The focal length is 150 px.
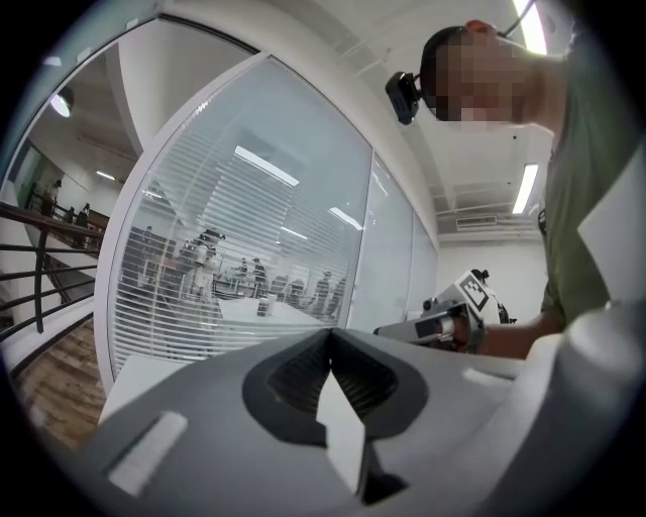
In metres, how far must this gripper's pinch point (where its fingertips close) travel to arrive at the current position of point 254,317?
0.544

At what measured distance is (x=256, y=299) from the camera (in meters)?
0.545

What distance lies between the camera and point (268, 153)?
55.7 centimetres

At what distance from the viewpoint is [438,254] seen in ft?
10.209

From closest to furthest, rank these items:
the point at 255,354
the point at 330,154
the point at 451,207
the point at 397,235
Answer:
1. the point at 255,354
2. the point at 330,154
3. the point at 397,235
4. the point at 451,207

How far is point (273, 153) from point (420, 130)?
230.7 centimetres

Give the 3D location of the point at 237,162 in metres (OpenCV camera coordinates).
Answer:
(-0.325, -0.345, 0.476)

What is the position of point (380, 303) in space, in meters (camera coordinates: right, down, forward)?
(0.434, 0.387, 1.120)

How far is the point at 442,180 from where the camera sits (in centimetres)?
214.5

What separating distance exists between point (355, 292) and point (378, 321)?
0.427m

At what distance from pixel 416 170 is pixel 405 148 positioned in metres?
0.472

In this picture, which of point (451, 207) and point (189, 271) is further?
point (451, 207)

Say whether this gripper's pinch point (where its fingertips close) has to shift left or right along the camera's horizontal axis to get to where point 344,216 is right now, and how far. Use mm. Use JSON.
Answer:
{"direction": "right", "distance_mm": 108}

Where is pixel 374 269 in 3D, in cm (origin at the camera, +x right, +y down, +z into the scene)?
(36.3, 10.9, 106.1)

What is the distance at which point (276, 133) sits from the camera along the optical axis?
0.569m

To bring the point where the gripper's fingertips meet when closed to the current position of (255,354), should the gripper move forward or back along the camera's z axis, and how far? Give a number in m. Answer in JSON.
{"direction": "back", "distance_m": 0.047}

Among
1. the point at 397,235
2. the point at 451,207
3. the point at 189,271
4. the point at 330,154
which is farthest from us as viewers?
the point at 451,207

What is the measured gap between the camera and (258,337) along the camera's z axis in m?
0.540

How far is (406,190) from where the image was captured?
157.2 centimetres

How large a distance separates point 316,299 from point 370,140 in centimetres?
130.9

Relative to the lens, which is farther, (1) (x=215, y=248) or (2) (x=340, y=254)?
(2) (x=340, y=254)

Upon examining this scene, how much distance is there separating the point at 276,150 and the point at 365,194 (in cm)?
66.4

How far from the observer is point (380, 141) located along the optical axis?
1206mm

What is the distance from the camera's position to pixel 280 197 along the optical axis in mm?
601

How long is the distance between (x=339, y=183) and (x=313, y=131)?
12.95 inches

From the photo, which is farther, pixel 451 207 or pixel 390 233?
pixel 451 207

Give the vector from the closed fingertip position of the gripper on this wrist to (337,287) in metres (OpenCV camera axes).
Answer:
(0.064, 0.129, 0.708)
